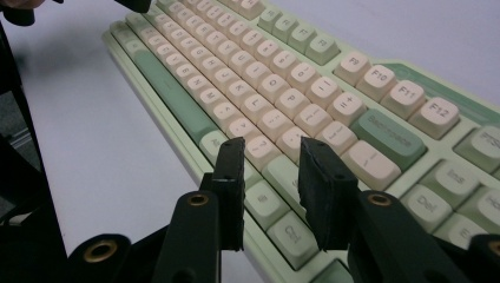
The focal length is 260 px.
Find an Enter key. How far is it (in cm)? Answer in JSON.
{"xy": [390, 138], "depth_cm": 13.5}
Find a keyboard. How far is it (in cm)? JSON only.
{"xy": [236, 72], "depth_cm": 19.5}
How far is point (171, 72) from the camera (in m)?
0.21
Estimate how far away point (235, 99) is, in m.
0.18
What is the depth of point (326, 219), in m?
0.07
